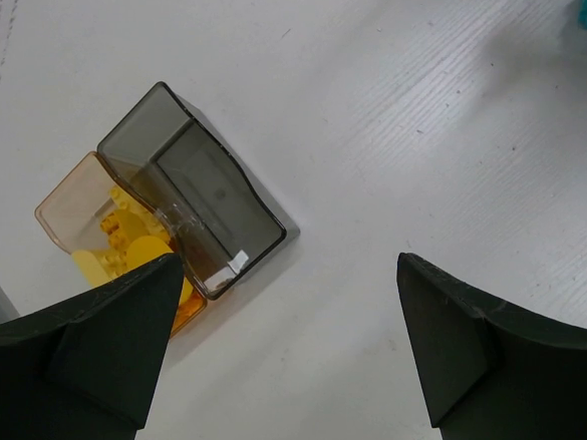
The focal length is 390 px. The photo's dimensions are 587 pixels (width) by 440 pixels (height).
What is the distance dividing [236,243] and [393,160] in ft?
0.513

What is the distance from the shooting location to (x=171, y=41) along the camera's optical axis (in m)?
0.378

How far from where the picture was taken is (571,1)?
29.4cm

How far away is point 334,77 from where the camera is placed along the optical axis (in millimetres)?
338

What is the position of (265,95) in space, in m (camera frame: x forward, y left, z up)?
(0.354, 0.025, 0.112)

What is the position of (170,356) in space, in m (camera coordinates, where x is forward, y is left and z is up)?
(0.375, 0.117, -0.130)

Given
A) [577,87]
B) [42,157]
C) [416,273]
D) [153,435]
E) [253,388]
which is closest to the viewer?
[416,273]

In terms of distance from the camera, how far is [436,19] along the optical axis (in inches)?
12.51

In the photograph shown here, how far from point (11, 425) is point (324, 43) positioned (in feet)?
1.120

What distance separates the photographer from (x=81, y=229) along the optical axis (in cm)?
36.8

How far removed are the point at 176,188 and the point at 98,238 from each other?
8.8 cm

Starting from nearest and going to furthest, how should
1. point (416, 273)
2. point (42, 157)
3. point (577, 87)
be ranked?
point (416, 273) < point (577, 87) < point (42, 157)

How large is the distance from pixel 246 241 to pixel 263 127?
103 millimetres

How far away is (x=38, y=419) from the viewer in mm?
71

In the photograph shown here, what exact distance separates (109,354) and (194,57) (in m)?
0.336

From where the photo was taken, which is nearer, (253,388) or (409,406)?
(409,406)

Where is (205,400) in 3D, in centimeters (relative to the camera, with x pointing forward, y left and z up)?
(36.5, 8.2, -16.8)

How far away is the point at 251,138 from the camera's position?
35.7cm

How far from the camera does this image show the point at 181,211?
0.363 meters

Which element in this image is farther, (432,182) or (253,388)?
(253,388)

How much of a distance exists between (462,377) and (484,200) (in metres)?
0.252

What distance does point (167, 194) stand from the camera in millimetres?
370
